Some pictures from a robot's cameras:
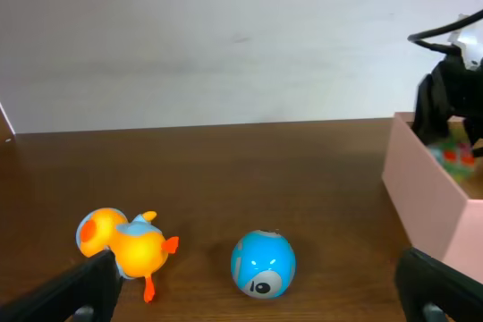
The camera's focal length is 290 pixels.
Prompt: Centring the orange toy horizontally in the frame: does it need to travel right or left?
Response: right

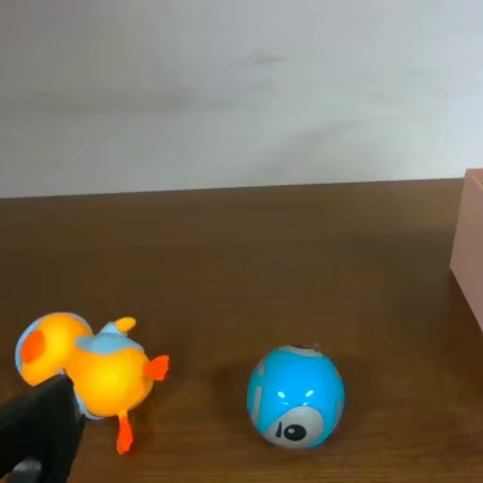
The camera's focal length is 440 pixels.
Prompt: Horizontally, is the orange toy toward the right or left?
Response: left

